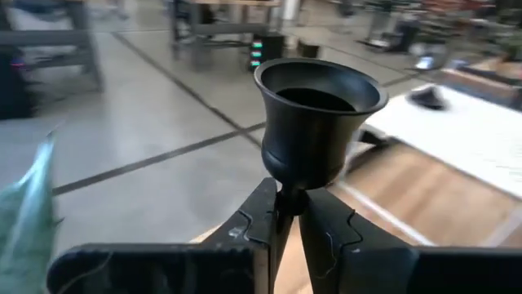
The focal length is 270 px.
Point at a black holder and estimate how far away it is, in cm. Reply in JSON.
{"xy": [318, 122], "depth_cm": 7.2}
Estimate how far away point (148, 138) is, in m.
2.133
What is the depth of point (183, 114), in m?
2.563
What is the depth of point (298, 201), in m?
0.092
